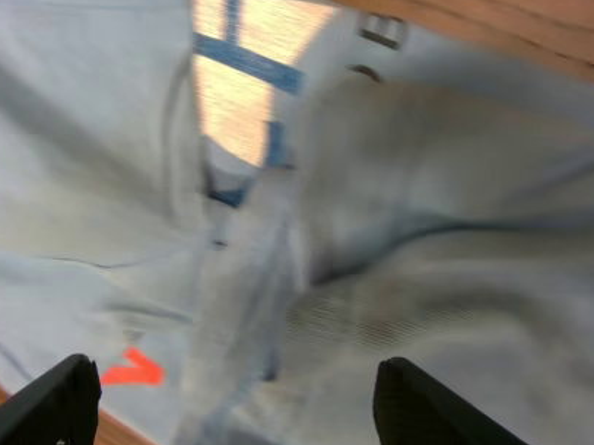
Question: How far off is point [515, 439] from whoever took this picture?
Answer: 66 millimeters.

Question: does point [351, 435] sit further than 200 millimeters away from the lens
(Y/N)
Answer: N.

Question: Please report the distance between the lens and point [383, 186].
Answer: 144 millimeters.

